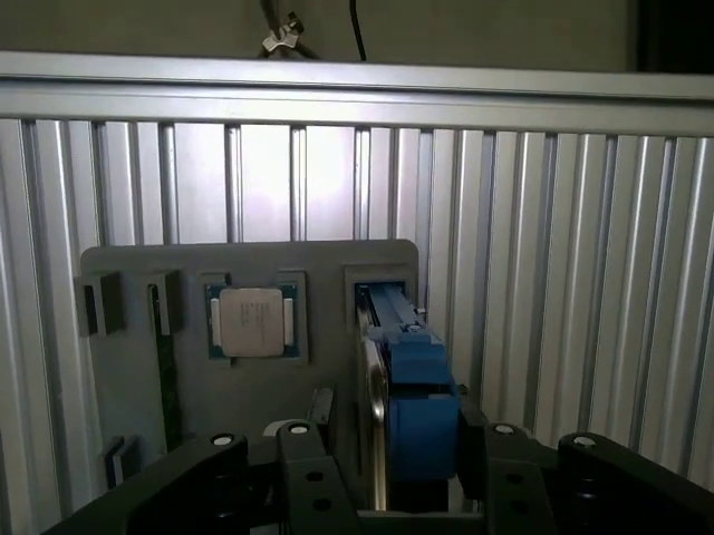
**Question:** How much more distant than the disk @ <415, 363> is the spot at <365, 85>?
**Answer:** About 12.9 cm

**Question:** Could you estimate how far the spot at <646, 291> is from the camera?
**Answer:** About 29.7 cm

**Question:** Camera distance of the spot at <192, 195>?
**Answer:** About 26.9 cm

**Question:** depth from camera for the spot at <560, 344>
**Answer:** About 29.9 cm

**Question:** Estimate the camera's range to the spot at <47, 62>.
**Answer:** About 25.1 cm

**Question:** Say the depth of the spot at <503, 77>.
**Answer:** About 26.8 cm

